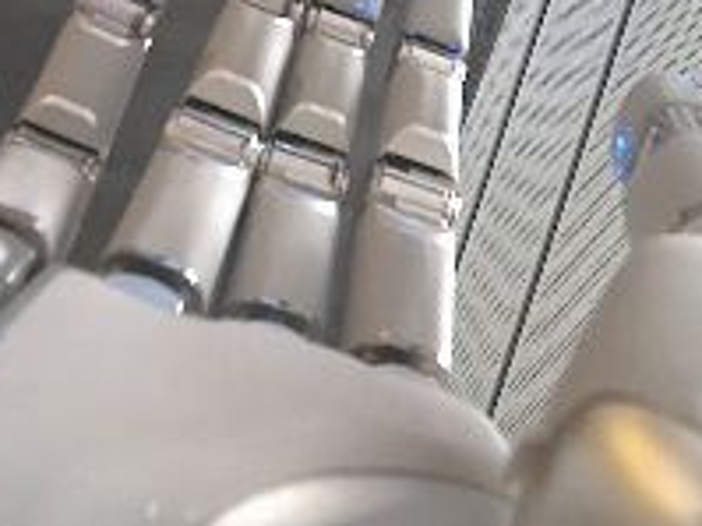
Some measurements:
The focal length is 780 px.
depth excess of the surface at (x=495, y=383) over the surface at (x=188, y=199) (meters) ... 1.43
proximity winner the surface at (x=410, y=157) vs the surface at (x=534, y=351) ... surface at (x=410, y=157)
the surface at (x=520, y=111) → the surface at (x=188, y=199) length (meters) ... 1.53
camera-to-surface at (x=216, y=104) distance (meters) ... 0.13
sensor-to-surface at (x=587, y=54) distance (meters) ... 1.47
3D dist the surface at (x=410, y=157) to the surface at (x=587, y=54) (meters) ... 1.45
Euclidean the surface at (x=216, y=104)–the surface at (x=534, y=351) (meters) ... 1.42
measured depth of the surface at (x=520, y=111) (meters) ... 1.57
